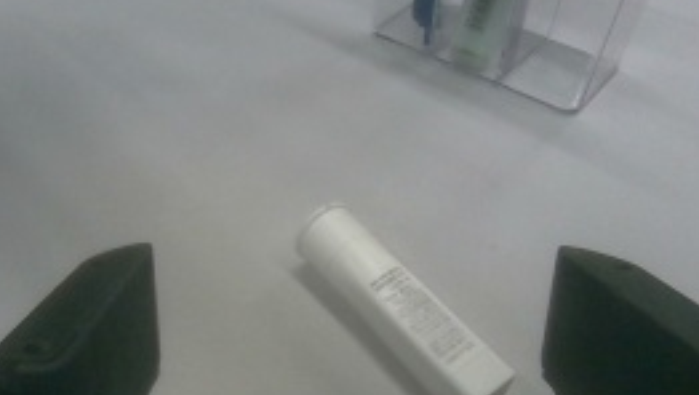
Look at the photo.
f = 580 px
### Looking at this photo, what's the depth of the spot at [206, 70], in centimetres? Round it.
The camera is 32 centimetres from the spot at [206, 70].

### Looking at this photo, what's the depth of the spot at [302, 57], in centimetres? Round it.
The camera is 33 centimetres from the spot at [302, 57].

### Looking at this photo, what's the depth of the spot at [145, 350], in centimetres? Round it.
The camera is 9 centimetres from the spot at [145, 350].

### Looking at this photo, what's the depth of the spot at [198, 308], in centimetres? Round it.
The camera is 21 centimetres from the spot at [198, 308].

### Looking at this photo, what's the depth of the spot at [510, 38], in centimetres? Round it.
The camera is 29 centimetres from the spot at [510, 38].

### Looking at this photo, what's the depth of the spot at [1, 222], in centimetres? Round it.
The camera is 24 centimetres from the spot at [1, 222].

